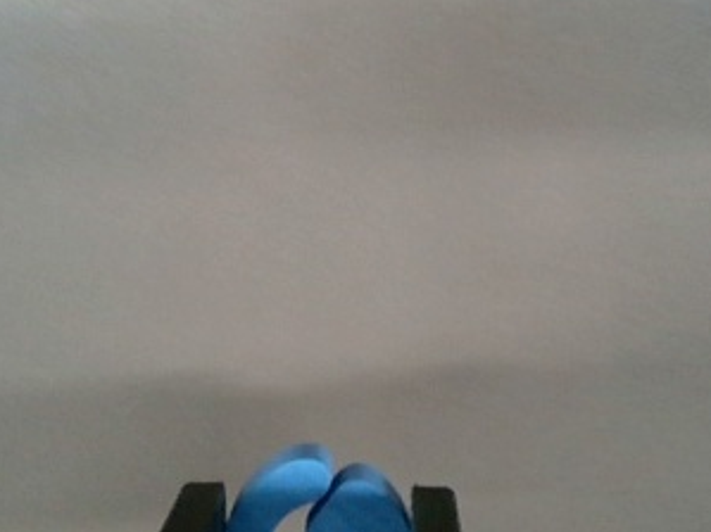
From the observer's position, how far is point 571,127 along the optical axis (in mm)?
191

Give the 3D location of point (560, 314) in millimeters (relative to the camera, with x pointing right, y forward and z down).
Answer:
(45, 202, 11)

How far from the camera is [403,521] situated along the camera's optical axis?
0.509ft

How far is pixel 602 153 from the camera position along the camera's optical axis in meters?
0.192

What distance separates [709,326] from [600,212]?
3.6cm

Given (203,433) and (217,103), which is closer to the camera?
(217,103)

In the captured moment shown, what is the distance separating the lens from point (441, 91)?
0.620ft

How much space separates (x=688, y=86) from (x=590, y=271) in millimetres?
44

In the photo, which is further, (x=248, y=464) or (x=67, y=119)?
(x=248, y=464)

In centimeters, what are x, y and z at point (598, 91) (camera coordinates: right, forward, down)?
(5.0, 18.8, -3.6)

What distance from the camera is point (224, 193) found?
0.641ft

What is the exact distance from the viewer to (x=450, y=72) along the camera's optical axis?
18.8cm

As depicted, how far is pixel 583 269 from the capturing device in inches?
7.84

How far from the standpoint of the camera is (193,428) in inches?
8.29

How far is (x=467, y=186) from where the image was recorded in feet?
0.638

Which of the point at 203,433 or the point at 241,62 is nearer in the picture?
the point at 241,62

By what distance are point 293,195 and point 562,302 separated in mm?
63

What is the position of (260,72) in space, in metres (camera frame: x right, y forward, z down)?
(-0.020, 0.188, -0.040)

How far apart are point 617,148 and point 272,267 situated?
77 millimetres

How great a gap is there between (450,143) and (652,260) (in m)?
0.051

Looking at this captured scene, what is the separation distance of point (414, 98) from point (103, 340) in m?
0.086
